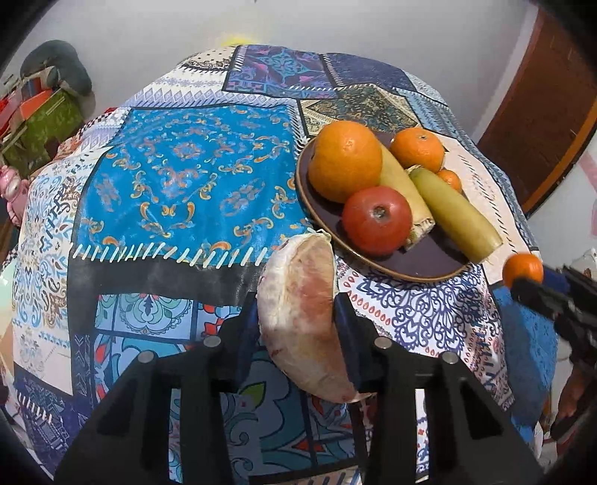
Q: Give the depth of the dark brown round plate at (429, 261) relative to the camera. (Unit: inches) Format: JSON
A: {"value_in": 6.7}
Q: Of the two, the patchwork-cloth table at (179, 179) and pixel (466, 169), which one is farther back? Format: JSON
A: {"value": "pixel (466, 169)"}
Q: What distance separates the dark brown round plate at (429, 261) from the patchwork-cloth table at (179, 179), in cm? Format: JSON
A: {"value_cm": 22.8}
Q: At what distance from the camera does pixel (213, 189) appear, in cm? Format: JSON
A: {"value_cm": 18.2}
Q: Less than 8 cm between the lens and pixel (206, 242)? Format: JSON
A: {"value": false}
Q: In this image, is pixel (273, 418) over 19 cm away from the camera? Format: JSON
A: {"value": false}
